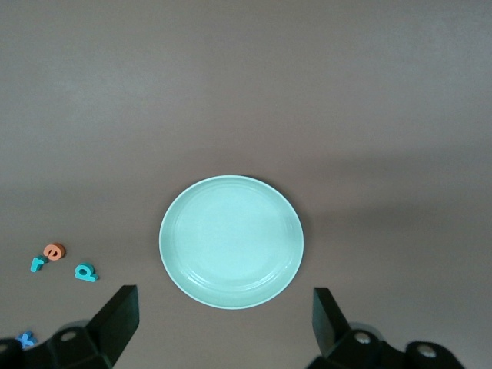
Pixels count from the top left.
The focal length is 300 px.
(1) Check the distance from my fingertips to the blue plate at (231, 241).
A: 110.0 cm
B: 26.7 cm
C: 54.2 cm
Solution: B: 26.7 cm
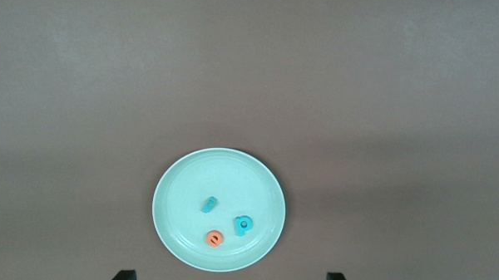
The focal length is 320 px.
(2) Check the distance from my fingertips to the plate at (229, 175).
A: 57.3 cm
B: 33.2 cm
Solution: B: 33.2 cm
